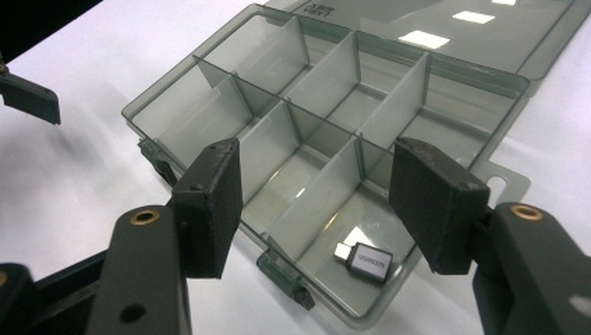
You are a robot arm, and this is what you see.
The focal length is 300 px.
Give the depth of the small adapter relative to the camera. 0.143 meters
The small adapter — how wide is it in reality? 0.014 meters
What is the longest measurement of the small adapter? 0.026 meters
